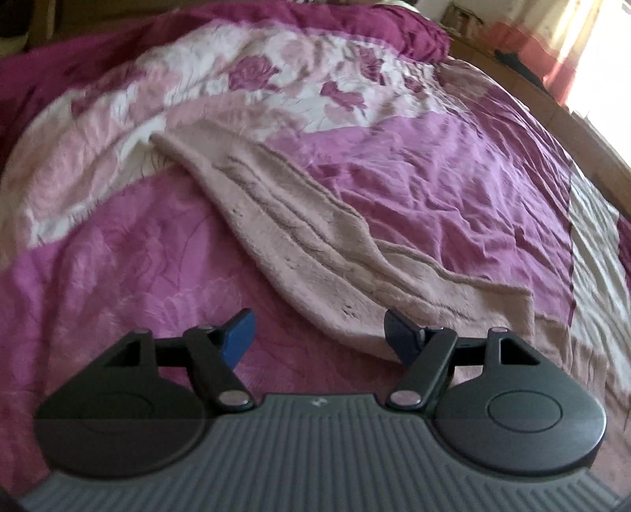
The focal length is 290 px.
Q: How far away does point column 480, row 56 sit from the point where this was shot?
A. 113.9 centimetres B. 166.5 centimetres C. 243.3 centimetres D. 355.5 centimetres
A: B. 166.5 centimetres
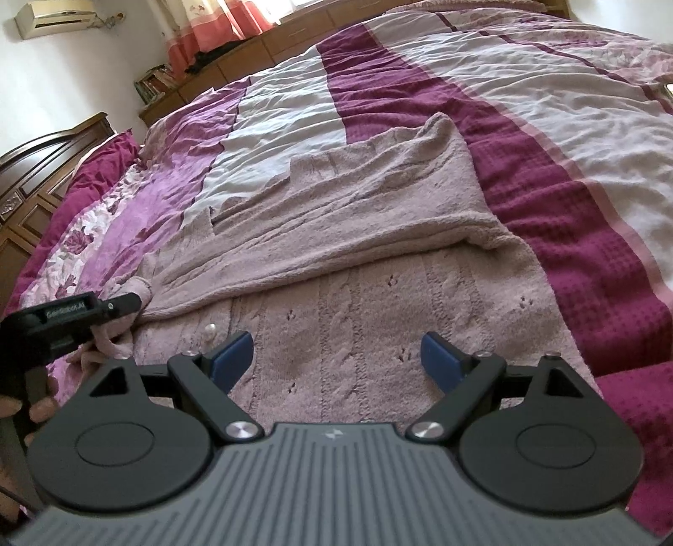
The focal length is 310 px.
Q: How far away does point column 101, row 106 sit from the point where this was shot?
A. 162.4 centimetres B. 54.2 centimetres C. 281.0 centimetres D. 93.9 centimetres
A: A. 162.4 centimetres
